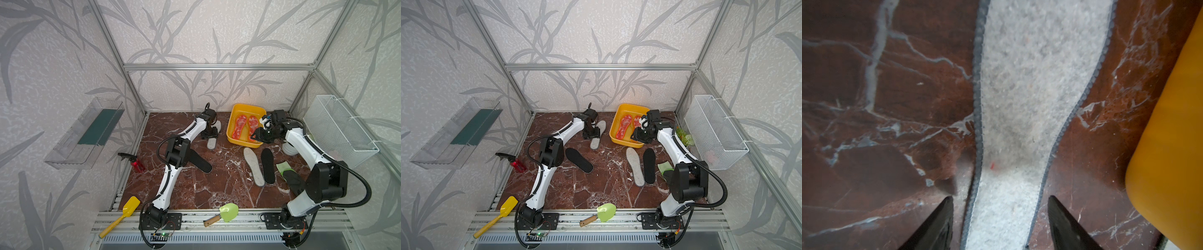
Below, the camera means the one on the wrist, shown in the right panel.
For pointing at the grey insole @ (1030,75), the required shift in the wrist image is up.
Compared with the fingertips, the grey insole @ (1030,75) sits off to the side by 17 mm to the right.
